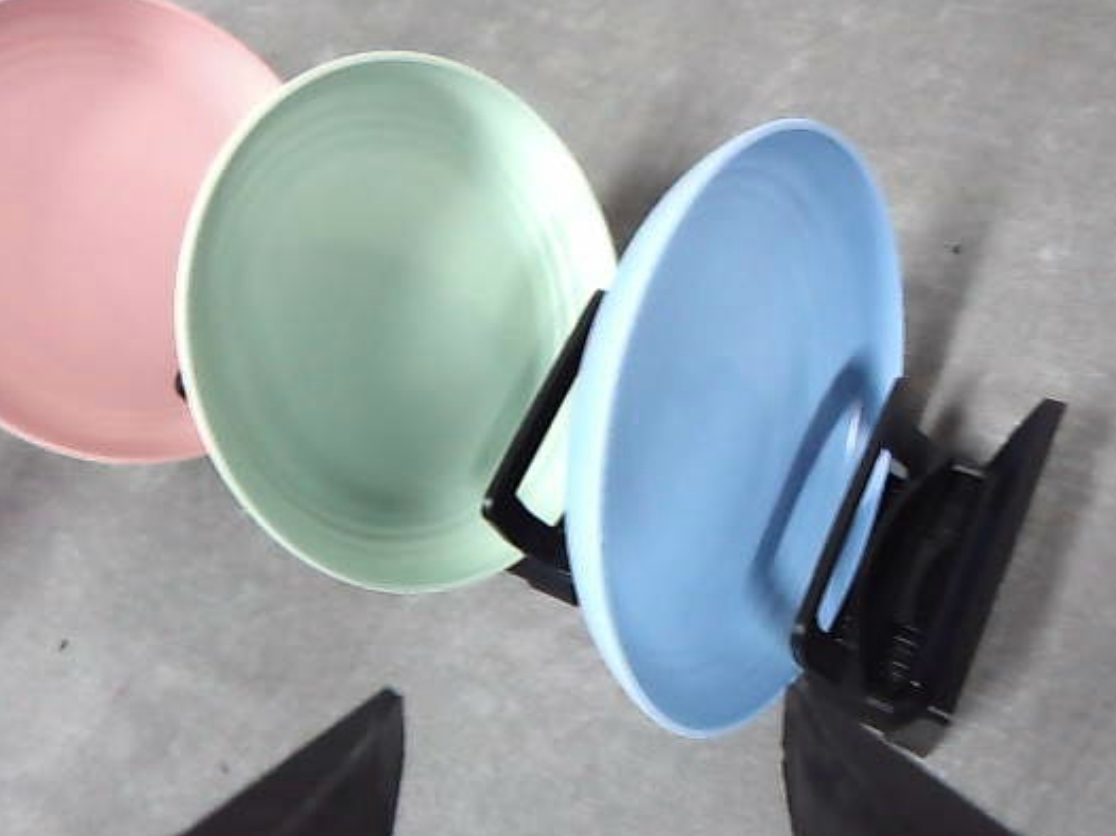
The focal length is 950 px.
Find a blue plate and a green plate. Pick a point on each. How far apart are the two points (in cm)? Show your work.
Blue plate: pixel (743, 355), depth ≈ 33.3 cm
Green plate: pixel (397, 247), depth ≈ 37.5 cm
Difference in the image plane ≈ 13.7 cm
Depth difference = 37.5 − 33.3 = 4.2 cm
Straight-line distance = √(difference in the image plane² + depth difference²) = √(13.7² + 4.2²) = 14.3 cm
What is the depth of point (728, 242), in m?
0.30
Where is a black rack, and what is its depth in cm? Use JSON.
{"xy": [894, 656], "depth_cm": 36.9}
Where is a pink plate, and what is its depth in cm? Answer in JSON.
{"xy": [68, 111], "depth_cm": 41.1}
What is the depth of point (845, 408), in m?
0.38
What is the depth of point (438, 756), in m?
0.40
